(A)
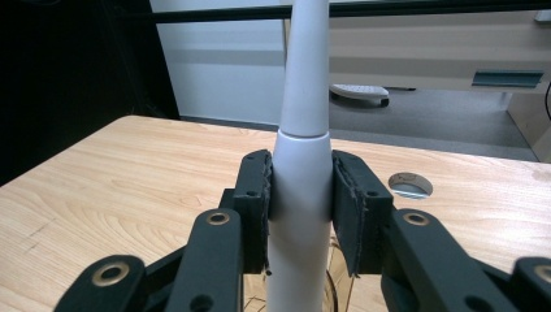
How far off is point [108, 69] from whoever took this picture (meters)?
The camera is separated from point [108, 69] by 1.26 m.
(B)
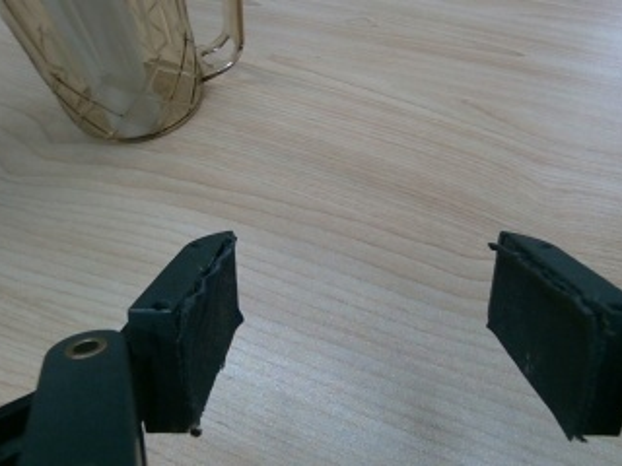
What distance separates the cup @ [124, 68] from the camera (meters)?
The photo places the cup @ [124, 68] at a depth of 0.19 m.
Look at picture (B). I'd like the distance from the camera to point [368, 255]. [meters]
Along the camera's viewing axis, point [368, 255] is 0.17 m out.
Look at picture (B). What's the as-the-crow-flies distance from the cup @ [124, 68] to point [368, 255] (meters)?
The direct distance between the cup @ [124, 68] and point [368, 255] works out to 0.13 m.
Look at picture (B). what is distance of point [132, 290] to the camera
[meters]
Point [132, 290] sits 0.17 m from the camera.
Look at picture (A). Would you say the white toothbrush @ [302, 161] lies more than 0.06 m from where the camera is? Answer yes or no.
yes
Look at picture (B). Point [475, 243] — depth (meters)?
The camera sees point [475, 243] at a depth of 0.17 m.
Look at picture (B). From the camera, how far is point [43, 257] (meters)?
The photo places point [43, 257] at a depth of 0.18 m.
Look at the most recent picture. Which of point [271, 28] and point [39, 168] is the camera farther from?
Of the pair point [271, 28] and point [39, 168], the one farther out is point [271, 28].
